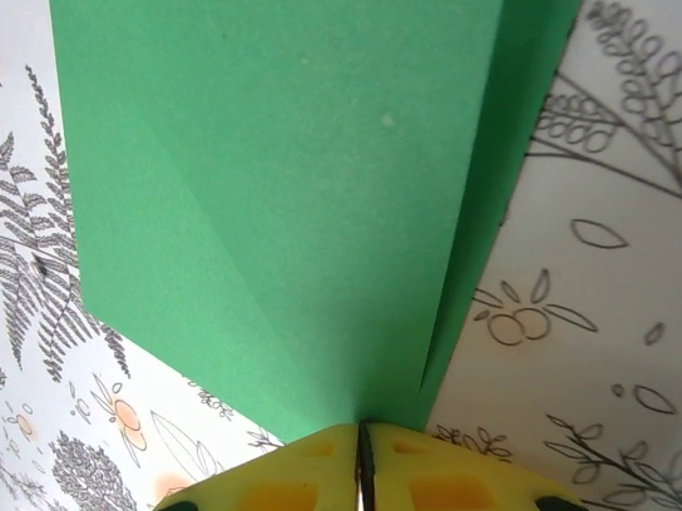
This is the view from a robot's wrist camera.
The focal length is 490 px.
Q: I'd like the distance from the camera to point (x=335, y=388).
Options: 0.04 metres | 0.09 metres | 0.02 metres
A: 0.09 metres
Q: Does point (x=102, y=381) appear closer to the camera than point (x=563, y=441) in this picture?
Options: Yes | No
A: No
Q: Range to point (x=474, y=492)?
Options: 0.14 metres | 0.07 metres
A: 0.07 metres
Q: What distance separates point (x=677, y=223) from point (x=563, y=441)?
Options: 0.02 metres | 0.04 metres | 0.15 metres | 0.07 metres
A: 0.04 metres
